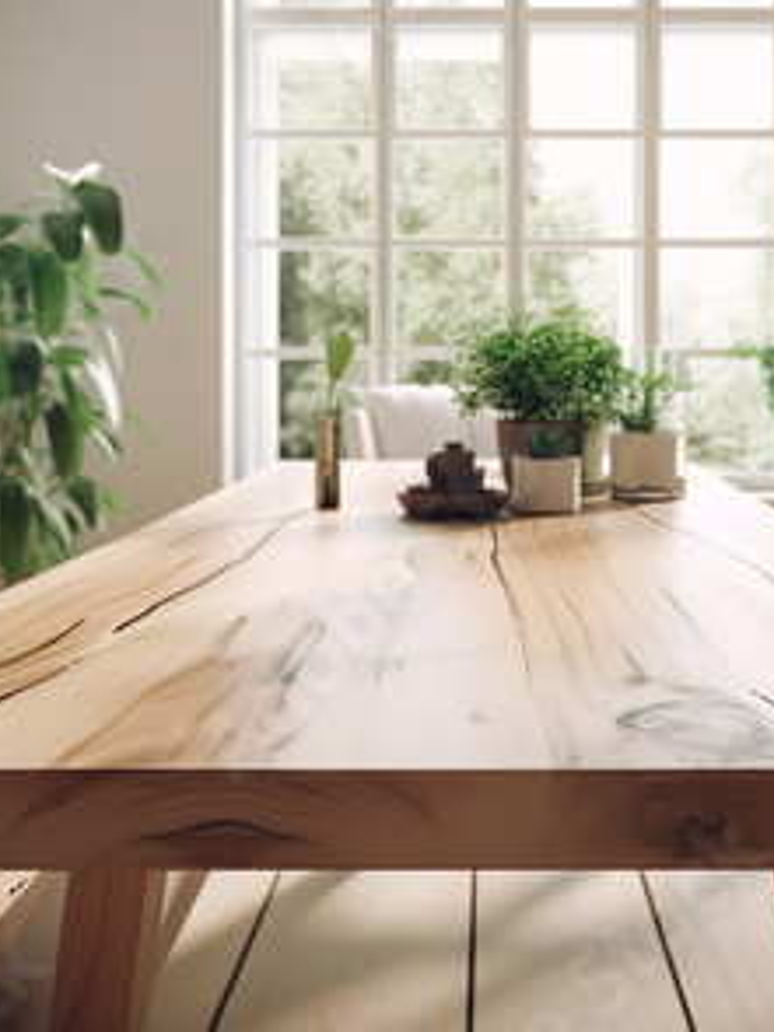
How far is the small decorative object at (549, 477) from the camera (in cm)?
211.1
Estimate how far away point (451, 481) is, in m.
2.064
